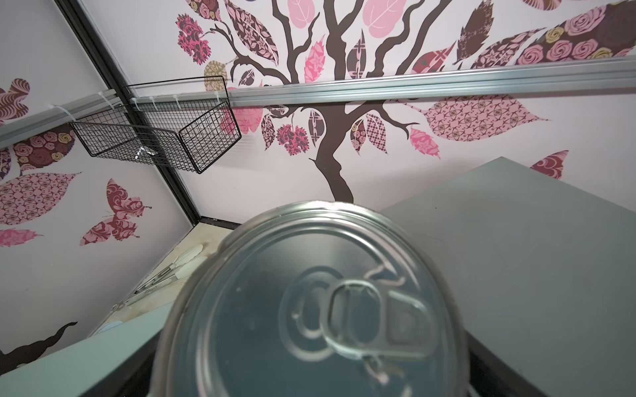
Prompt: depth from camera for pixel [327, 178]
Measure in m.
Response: 0.572

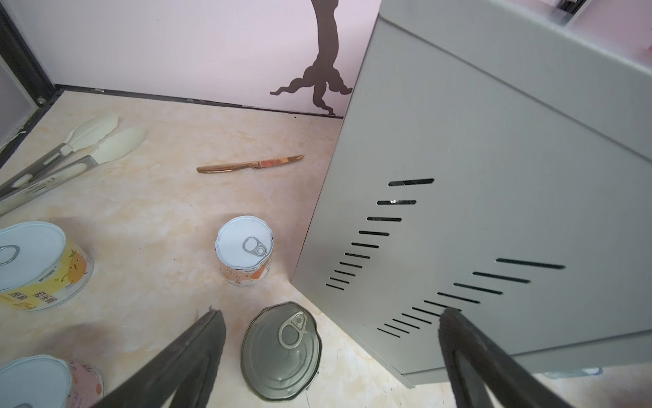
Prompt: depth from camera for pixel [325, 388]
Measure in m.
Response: 0.284

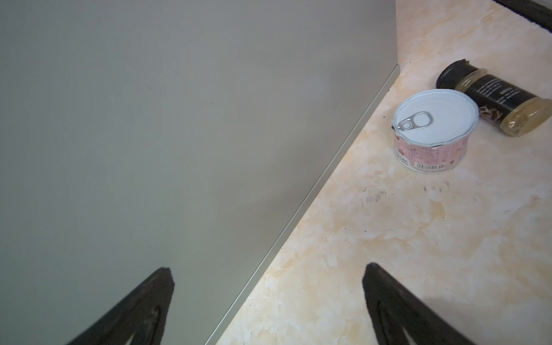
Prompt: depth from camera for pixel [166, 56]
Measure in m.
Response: 0.122

